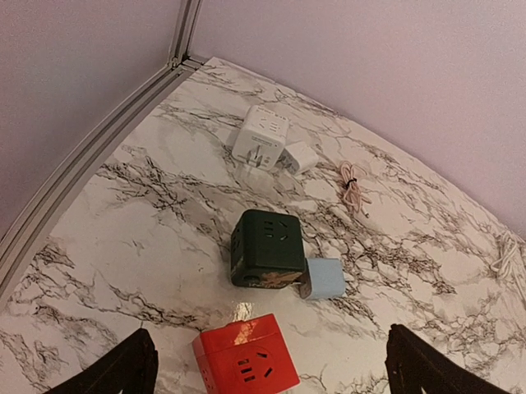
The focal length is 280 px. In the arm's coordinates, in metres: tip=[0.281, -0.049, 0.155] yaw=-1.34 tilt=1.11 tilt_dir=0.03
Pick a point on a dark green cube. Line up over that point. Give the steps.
Dark green cube: pixel (267, 254)
Where the gripper would land: (219, 360)
Offset right in the picture ~ 0.036 m
Offset up in the picture ~ 0.088 m
Picture right, in the arm's axes = (cos(yaw), sin(yaw)) = (cos(-1.34), sin(-1.34)) = (0.229, -0.973)
Picture up, in the arm's axes = (-sin(yaw), cos(yaw)) = (0.973, 0.229)
Move = offset right * picture right + offset up * picture up = 0.036 * (0.229, -0.973) + 0.088 * (0.973, 0.229) = (0.094, -0.015) m
Target = tip + move = (0.281, -0.049) + (0.094, -0.015) = (0.375, -0.064) m
Distance to move = sqrt(0.094**2 + (-0.015)**2) = 0.095 m
Lined up already (within 0.02 m)? 0.095 >= 0.02, so no
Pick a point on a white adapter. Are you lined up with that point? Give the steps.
White adapter: pixel (261, 137)
Where the gripper would land: (219, 360)
Offset right in the picture ~ 0.032 m
Offset up in the picture ~ 0.240 m
Picture right, in the arm's axes = (cos(yaw), sin(yaw)) = (cos(-1.34), sin(-1.34)) = (0.229, -0.973)
Picture up, in the arm's axes = (-sin(yaw), cos(yaw)) = (0.973, 0.229)
Move = offset right * picture right + offset up * picture up = 0.032 * (0.229, -0.973) + 0.240 * (0.973, 0.229) = (0.241, 0.024) m
Target = tip + move = (0.281, -0.049) + (0.241, 0.024) = (0.522, -0.025) m
Distance to move = sqrt(0.241**2 + 0.024**2) = 0.242 m
Lined up (within 0.02 m)? 0.242 >= 0.02, so no
